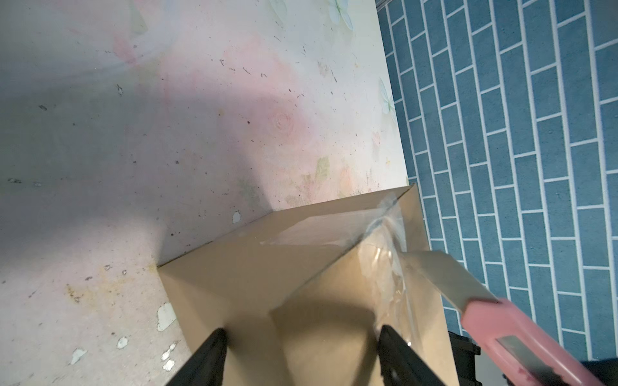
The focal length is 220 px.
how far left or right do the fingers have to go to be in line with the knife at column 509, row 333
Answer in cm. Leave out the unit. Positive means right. 9.1
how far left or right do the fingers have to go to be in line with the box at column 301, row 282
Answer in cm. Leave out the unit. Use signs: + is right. 0.1
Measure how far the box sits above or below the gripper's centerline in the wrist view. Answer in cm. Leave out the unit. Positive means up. 3.1
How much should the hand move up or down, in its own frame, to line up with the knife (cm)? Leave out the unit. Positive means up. 0.3
